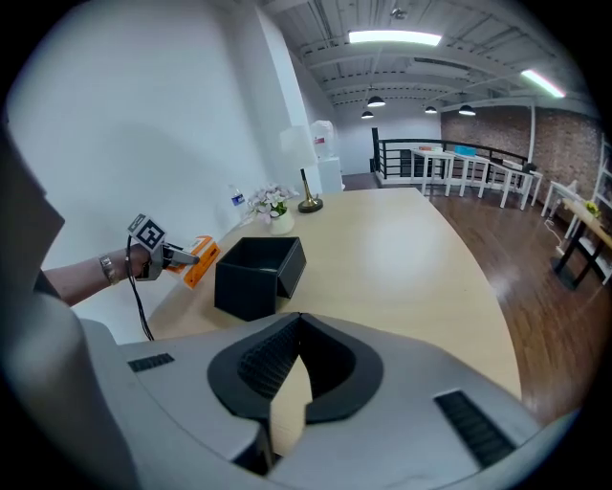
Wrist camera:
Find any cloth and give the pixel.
I can't tell, because I don't see any cloth.

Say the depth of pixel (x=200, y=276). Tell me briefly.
Looks like 35.2 cm.

